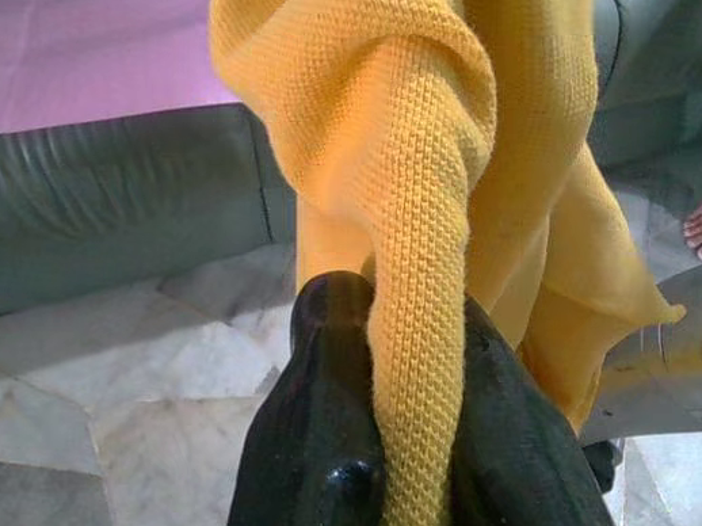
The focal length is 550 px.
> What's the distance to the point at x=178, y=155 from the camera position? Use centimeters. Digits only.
72
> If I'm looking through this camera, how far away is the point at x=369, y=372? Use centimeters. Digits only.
6
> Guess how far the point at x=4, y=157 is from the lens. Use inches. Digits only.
25
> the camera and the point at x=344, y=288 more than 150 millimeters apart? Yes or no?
no
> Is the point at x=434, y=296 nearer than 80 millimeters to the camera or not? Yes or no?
yes
